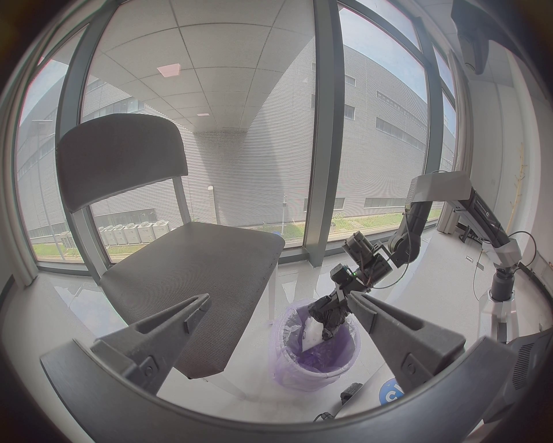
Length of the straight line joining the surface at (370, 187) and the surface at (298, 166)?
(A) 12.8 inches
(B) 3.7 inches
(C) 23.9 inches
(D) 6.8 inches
(C)
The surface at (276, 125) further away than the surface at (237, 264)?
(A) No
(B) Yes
(B)
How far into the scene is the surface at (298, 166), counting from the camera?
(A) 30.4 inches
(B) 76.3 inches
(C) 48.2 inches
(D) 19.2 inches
(A)
